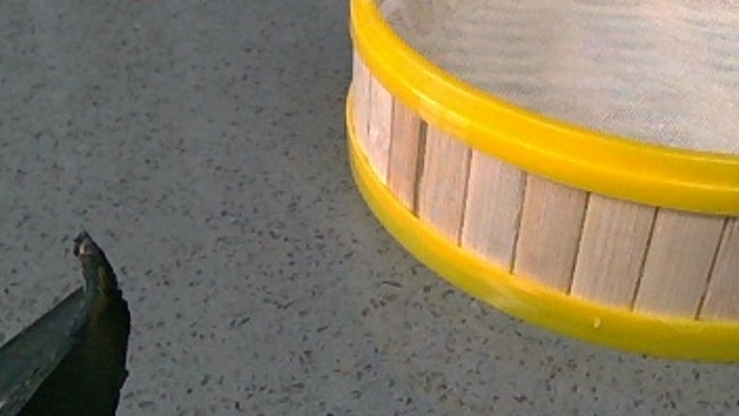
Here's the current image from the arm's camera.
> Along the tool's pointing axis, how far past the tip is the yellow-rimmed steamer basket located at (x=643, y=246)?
0.097 m
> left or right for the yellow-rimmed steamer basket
Right
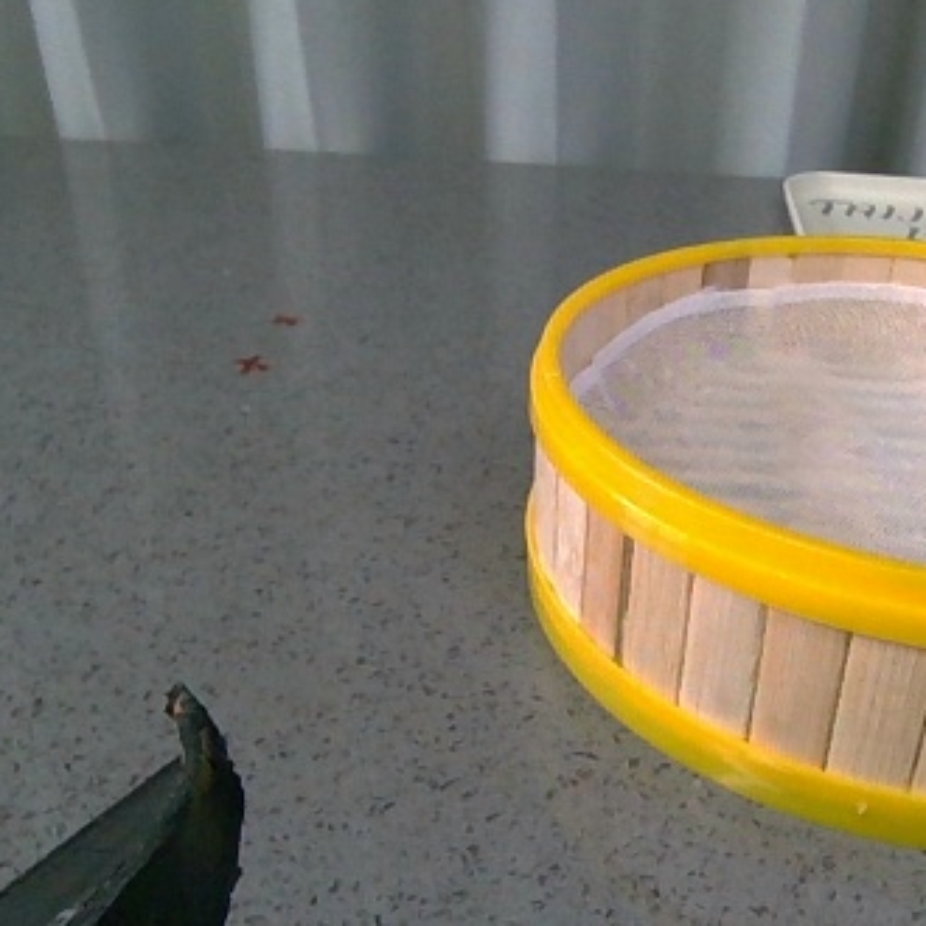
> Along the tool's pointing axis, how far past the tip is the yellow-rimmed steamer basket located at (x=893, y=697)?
0.097 m
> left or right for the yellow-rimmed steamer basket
Right
